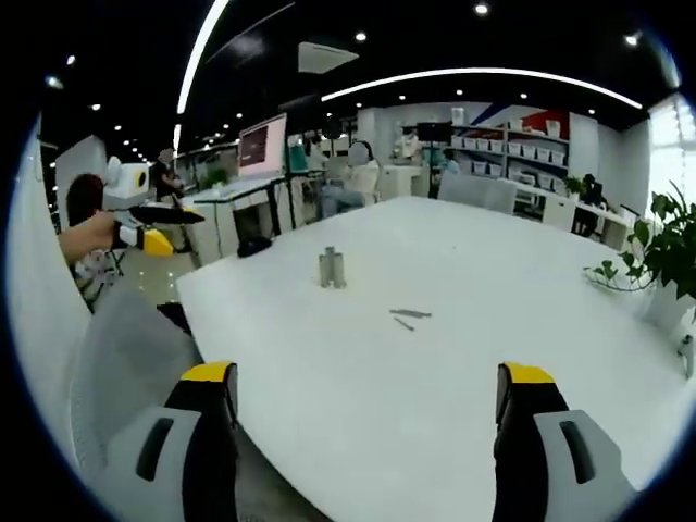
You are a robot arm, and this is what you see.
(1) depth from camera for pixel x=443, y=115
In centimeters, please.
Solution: 453.5 cm
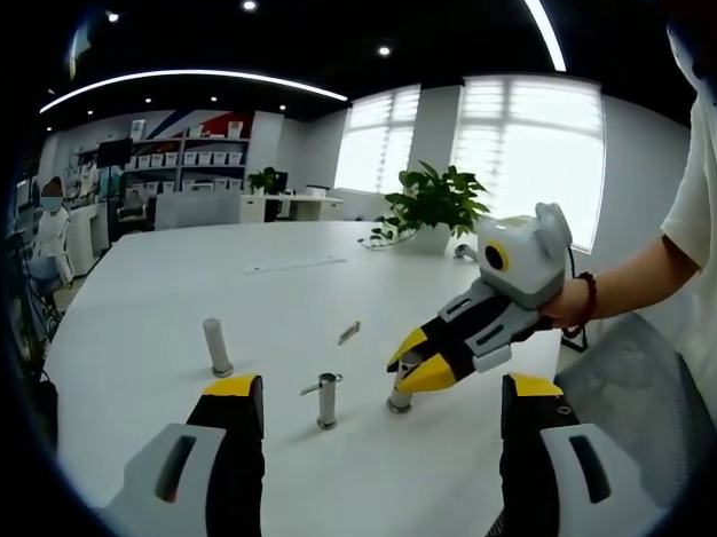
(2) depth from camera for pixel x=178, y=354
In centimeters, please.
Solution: 22.9 cm
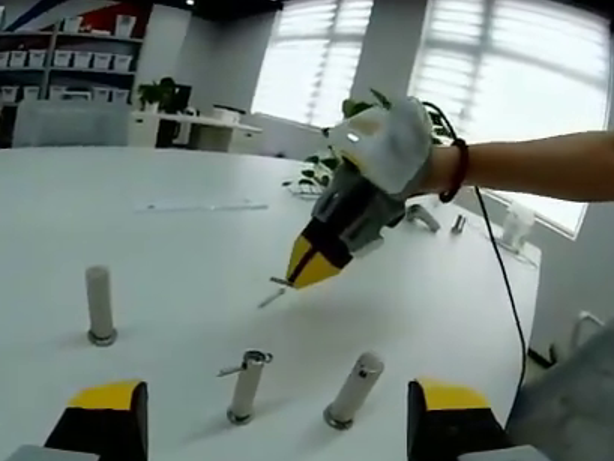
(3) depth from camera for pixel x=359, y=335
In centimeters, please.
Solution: 33.7 cm
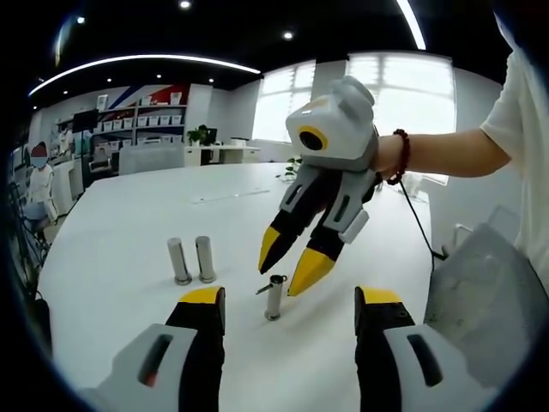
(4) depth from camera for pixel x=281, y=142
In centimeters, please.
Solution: 349.2 cm
